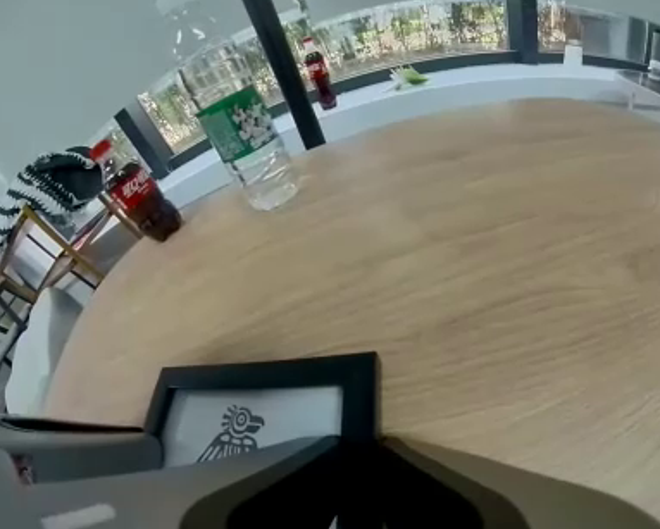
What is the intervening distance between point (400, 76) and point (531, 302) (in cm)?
99.8

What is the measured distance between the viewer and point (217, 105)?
20.9 centimetres

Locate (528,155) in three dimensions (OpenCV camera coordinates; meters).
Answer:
(0.189, -0.116, 0.210)

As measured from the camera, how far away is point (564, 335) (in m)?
0.098

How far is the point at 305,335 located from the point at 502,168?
0.225 metres

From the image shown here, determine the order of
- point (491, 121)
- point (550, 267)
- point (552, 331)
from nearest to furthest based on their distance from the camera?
point (552, 331) < point (550, 267) < point (491, 121)

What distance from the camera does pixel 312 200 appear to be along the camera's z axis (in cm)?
26.9

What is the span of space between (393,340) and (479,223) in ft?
0.358

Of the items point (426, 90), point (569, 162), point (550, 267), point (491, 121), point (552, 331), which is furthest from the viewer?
point (426, 90)

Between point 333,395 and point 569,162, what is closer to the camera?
point 333,395

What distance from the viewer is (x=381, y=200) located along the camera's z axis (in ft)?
0.746

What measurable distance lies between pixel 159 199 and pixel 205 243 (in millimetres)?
121

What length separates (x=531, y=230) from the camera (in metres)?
0.150

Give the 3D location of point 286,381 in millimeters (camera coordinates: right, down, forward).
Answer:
(-24, 60, 125)

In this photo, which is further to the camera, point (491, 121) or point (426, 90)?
point (426, 90)

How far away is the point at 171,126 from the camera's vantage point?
3.636ft

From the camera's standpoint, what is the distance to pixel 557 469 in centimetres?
6.1

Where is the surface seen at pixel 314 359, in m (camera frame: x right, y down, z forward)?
(-0.009, 0.048, 0.126)

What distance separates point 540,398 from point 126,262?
530mm

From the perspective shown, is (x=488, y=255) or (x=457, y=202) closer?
(x=488, y=255)

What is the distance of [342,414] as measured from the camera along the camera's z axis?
106mm

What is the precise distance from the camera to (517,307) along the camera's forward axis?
0.119 meters

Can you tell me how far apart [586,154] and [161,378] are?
1.375 ft
